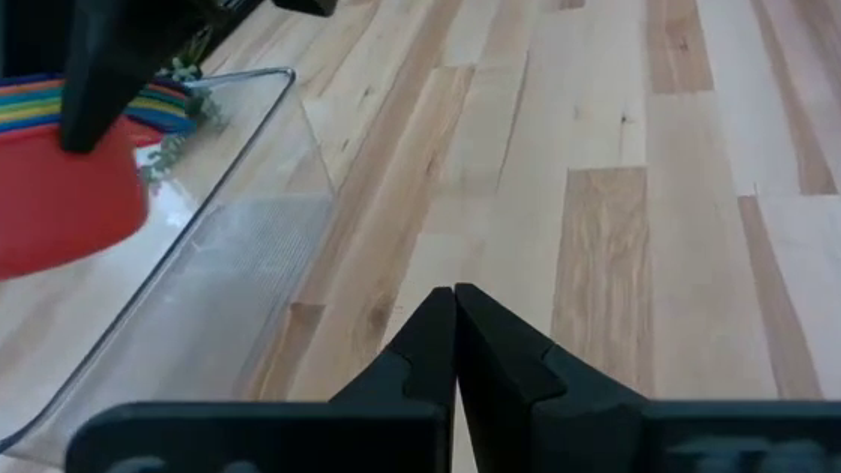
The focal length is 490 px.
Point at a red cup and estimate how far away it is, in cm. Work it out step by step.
Position in the image: (29, 203)
Edges: (15, 131), (44, 270)
Apparent size = √((44 - 15)² + (270 - 131)²) = 142 px
Actual size ≈ 5.3 cm
Distance from the camera = focal length × actual size / apparent size = 490 × 5.3 / 142 = 18.3 cm
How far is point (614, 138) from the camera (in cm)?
31.4
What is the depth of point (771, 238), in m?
0.235
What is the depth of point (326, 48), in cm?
55.1
